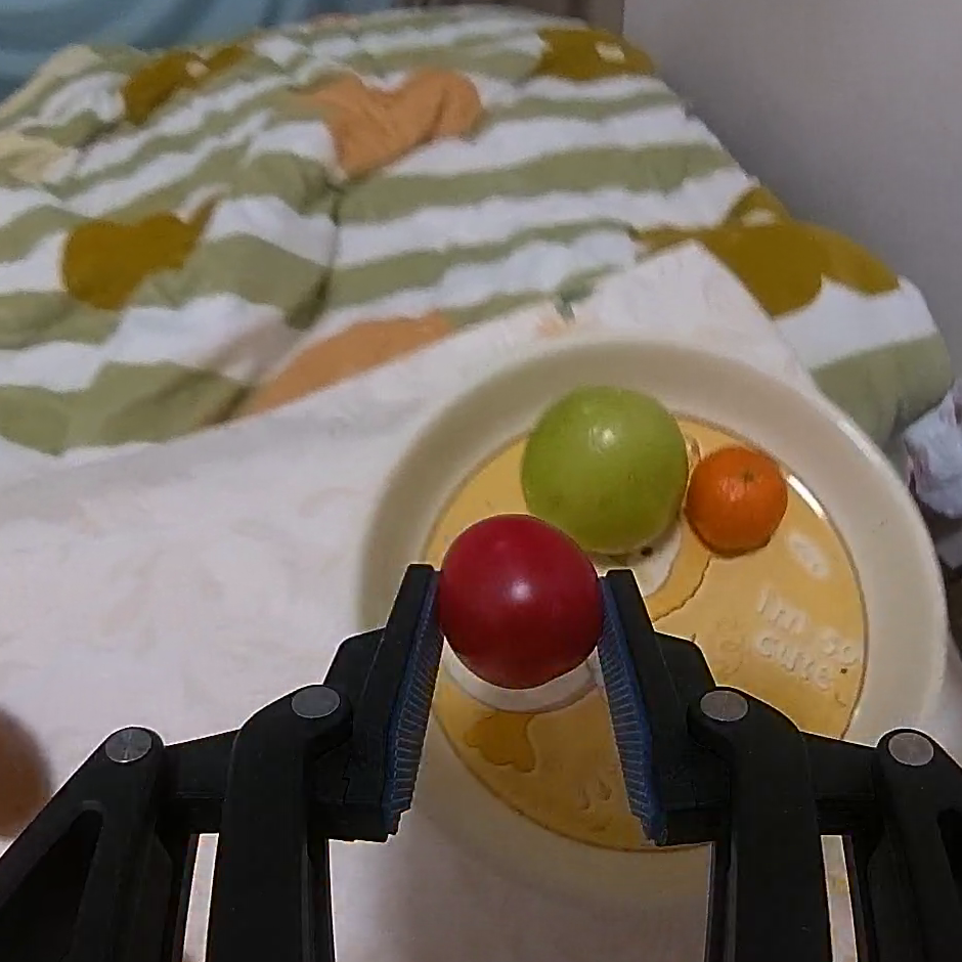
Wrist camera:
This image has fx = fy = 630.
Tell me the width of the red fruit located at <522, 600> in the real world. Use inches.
It's about 1.1 in across.

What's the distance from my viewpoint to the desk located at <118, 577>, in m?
The desk located at <118, 577> sits about 0.196 m away.

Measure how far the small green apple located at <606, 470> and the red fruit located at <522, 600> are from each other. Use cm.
About 8.5 cm apart.

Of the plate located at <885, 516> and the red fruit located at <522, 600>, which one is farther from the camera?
The plate is more distant.

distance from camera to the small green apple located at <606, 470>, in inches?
Approximately 7.2 in.

